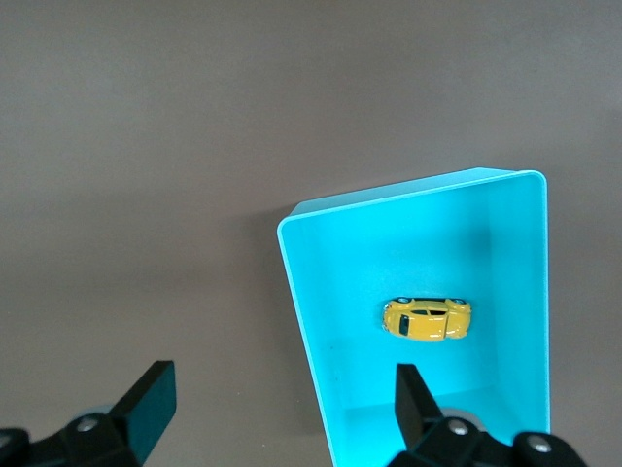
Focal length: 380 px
What distance separates the surface at (197, 452) from the camera?

about 547 millimeters

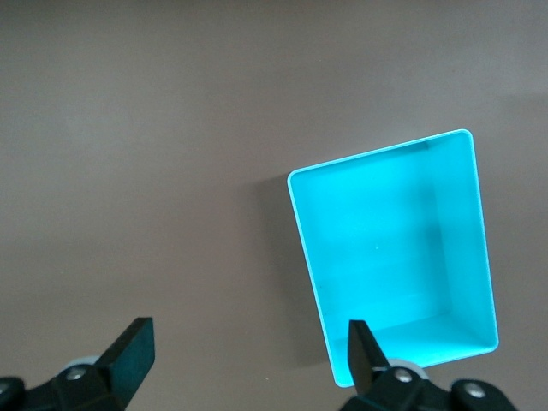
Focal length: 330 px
What distance separates the surface at (7, 254) from the camera?

about 521 millimeters

